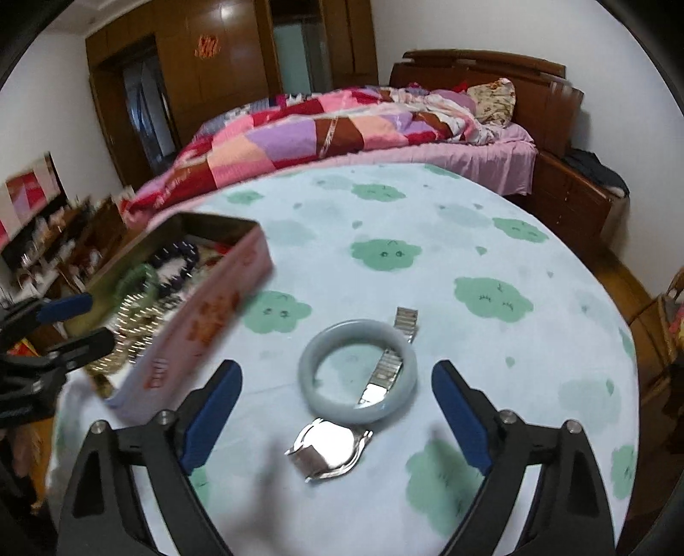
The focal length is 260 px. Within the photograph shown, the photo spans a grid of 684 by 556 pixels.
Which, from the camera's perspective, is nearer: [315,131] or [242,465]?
[242,465]

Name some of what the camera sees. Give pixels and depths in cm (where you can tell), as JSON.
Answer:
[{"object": "pale bangle", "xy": [318, 350]}, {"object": "desk", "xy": [427, 223], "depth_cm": 25.9}, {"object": "watch", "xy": [331, 448], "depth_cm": 12.3}]

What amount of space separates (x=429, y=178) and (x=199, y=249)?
312 millimetres

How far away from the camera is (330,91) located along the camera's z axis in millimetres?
2482

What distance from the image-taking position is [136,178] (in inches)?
97.79

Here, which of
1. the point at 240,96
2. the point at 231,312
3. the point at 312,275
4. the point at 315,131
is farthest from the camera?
the point at 240,96

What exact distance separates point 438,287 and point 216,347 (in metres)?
0.183

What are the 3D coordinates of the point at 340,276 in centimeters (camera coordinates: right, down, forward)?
(0.6, -1.4, 22.5)

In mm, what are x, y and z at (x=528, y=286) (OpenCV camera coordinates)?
(169, -5, 183)

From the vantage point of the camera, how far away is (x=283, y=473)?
0.120 metres

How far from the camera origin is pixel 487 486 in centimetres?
4.2

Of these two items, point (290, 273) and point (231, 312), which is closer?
point (231, 312)

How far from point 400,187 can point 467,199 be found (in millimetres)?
89

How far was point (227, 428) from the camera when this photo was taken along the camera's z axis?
140 millimetres

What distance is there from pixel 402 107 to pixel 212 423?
1.385 m

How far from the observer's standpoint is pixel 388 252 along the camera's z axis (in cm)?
23.7

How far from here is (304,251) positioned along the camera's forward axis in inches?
9.97

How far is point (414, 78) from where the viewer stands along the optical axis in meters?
1.715
